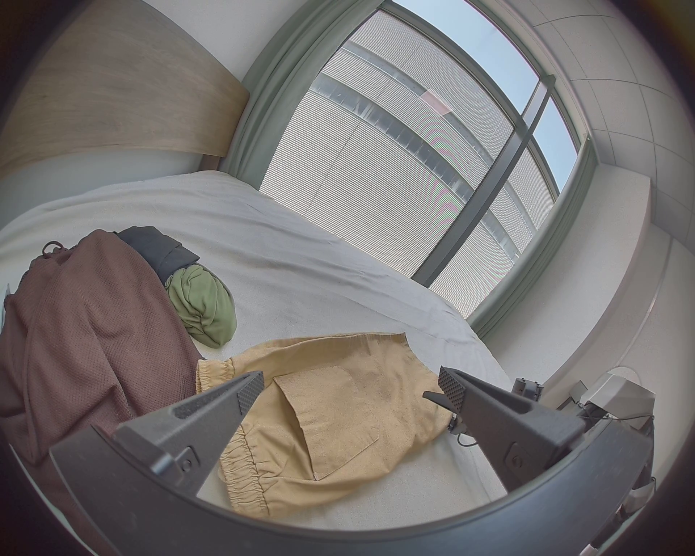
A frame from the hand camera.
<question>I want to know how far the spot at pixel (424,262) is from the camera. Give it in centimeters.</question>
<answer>146.6 centimeters</answer>
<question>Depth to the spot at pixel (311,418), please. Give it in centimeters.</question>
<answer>16.9 centimeters</answer>
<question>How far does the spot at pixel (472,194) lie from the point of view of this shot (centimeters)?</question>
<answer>122.9 centimeters</answer>
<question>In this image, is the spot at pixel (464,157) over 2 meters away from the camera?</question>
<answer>no</answer>
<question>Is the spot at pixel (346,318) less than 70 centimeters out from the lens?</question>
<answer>yes</answer>
